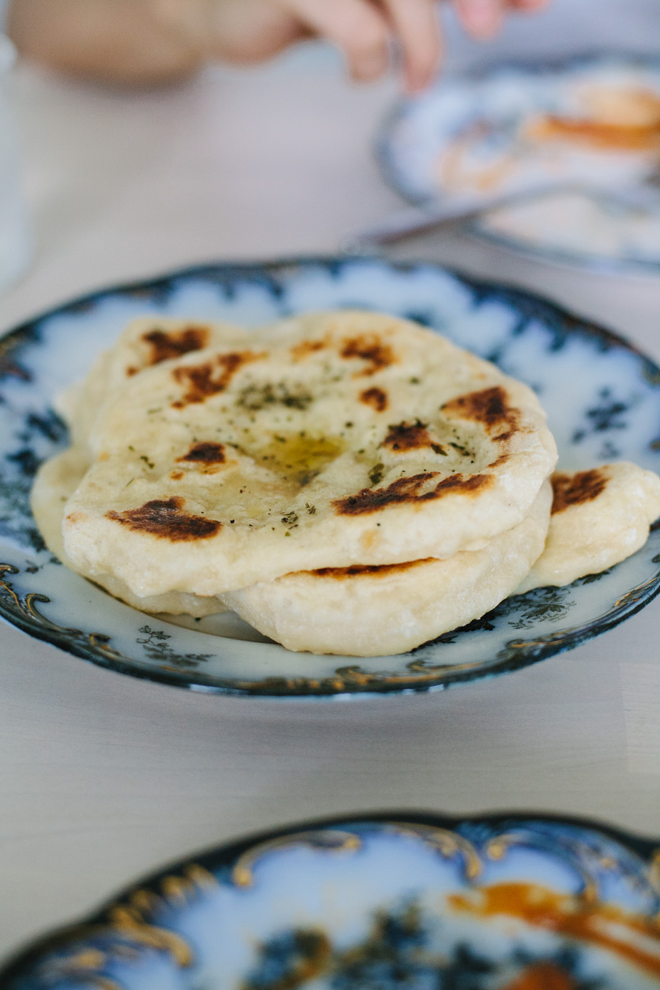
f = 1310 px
Give the 3D distance separating the round flatbread at (305, 459) and the bottom flatbread at (392, 594). Round it.
approximately 0.08 m
Please estimate the real-world length of the round flatbread at (305, 459), taking its longest visible dimension. Round it.
approximately 0.16 m
